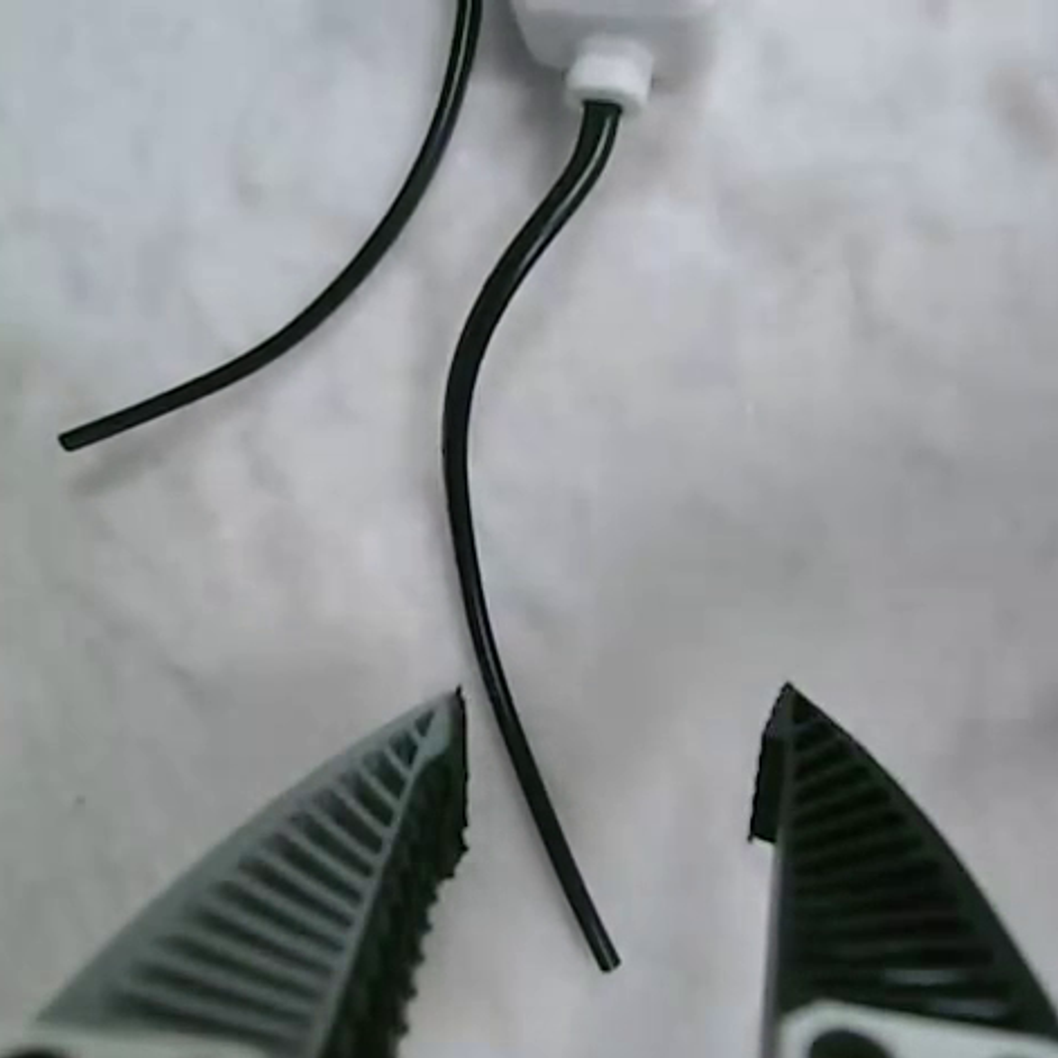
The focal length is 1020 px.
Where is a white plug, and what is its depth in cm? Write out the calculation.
Pixel: (612, 46)
Edges: (533, 56), (708, 56)
Size in the image = 708 − 533 = 175 px
True size ≈ 2.2 cm
Depth = focal length × true size ÷ size in the image = 1020 × 2.2 ÷ 175 = 12.8 cm
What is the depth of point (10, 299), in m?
0.152
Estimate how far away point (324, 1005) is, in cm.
8.4
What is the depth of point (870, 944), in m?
0.087
